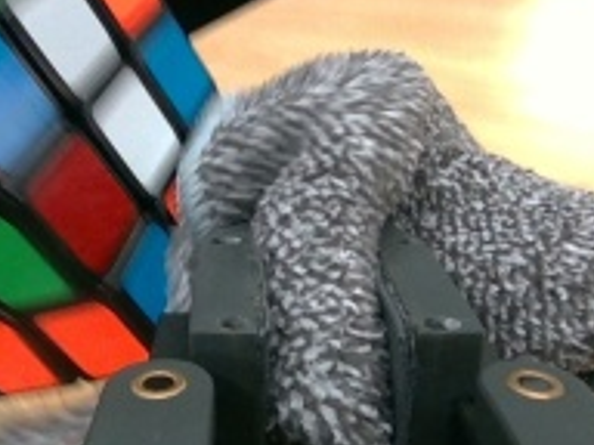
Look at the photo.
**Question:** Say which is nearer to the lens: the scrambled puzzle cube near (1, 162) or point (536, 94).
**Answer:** the scrambled puzzle cube near (1, 162)

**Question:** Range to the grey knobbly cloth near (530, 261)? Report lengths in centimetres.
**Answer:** 10.1 centimetres

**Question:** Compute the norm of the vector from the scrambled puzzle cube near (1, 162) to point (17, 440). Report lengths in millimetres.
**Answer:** 183 millimetres

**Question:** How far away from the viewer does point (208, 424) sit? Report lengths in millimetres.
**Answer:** 63 millimetres

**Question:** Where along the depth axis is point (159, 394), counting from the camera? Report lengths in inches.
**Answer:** 2.6 inches

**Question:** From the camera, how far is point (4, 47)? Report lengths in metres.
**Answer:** 0.117 metres

